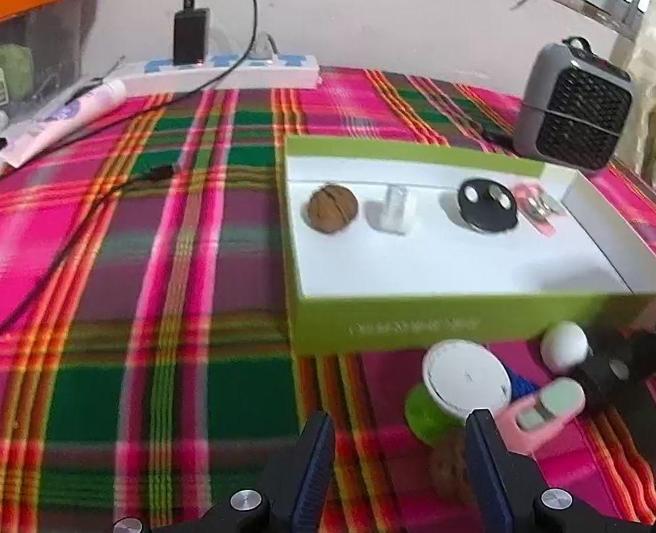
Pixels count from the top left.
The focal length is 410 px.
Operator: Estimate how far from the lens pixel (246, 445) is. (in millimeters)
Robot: 141 mm.
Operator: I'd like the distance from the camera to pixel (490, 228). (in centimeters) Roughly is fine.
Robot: 25 cm.
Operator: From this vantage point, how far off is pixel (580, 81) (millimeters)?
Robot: 297 mm.
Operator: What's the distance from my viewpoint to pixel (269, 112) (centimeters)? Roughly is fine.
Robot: 37 cm.
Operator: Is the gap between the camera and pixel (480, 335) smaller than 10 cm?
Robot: No.
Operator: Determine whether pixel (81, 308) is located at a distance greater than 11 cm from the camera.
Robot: Yes.
